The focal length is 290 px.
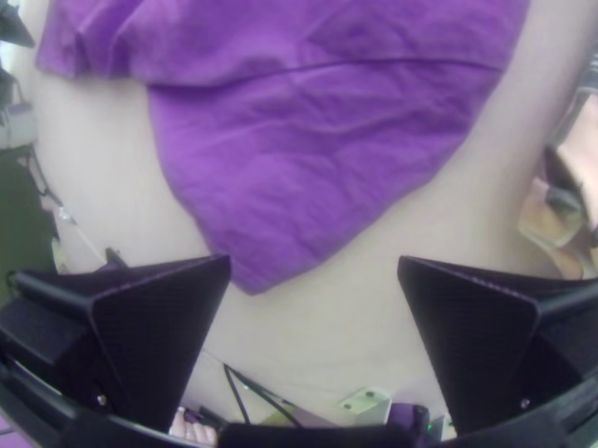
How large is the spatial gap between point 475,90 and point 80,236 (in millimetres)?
484

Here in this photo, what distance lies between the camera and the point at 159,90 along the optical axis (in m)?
0.136

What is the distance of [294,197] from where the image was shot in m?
0.138

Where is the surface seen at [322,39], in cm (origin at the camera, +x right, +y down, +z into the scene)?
(0.9, -7.5, 9.9)

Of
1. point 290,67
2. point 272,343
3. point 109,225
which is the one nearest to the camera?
point 290,67

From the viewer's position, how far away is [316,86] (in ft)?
0.356

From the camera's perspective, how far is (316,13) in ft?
0.309

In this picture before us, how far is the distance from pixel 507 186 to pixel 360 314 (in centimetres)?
11.9

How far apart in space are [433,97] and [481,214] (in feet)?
0.217

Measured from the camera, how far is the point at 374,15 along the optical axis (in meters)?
0.084

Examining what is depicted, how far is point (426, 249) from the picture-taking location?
14.1 centimetres

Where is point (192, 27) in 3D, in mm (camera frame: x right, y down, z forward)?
(-56, -95, 110)

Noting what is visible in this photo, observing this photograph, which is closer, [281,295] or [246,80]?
[246,80]

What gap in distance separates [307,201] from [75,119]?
295 mm

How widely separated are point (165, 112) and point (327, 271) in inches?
5.27

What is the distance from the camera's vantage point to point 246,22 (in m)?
0.106

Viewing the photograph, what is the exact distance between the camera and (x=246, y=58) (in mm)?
112

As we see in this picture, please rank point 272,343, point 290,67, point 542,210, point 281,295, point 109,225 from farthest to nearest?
point 109,225, point 272,343, point 281,295, point 290,67, point 542,210

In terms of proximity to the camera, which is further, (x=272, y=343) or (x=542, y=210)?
(x=272, y=343)

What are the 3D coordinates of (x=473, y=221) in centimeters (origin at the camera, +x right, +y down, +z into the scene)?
(8.7, 0.1, 12.4)

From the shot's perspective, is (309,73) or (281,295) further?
(281,295)

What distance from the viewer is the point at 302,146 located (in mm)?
127

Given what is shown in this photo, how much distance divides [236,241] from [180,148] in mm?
59
